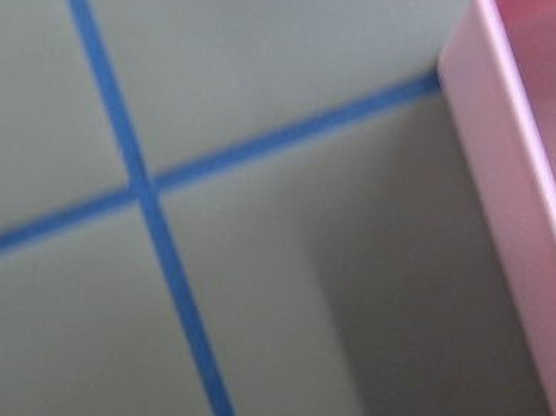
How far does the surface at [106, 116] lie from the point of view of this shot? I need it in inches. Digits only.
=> 14.7
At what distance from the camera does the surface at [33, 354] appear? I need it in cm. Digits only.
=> 36.9
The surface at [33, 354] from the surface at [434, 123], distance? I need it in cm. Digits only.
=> 22.0
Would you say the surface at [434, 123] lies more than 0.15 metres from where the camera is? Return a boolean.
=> true
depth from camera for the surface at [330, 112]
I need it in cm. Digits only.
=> 37.8
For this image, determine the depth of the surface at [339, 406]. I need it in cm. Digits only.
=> 37.3
